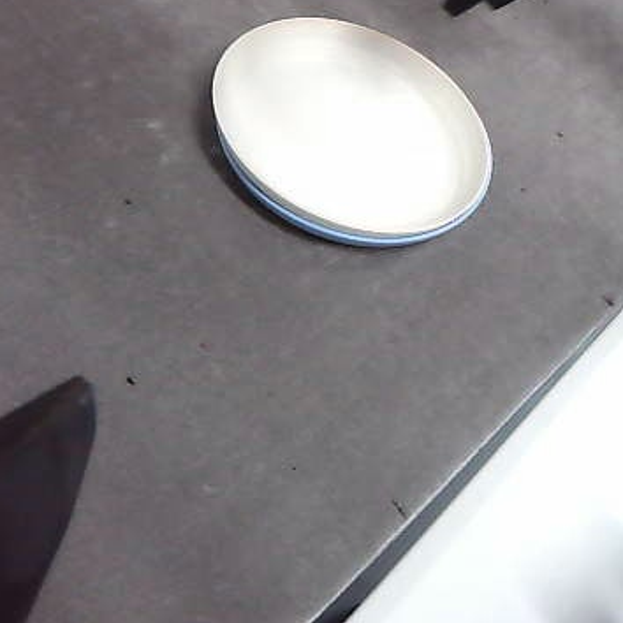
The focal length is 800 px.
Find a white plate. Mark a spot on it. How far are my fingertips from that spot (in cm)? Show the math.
Where the fingertips would meet: pixel (399, 395), depth ≈ 12.3 cm
White plate: pixel (354, 132), depth ≈ 58.3 cm
Forward = object depth - fingertip depth = 58.3 - 12.3 = 46.0 cm
Right of the fingertips ≈ -2.9 cm
Down from the fingertips ≈ -8.1 cm
Distance = √(forward² + right² + down²) = √(46.0² + (-2.9)² + (-8.1)²) = 46.8 cm
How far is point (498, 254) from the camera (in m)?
0.564
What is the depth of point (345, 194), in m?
0.543
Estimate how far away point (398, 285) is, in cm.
52.2
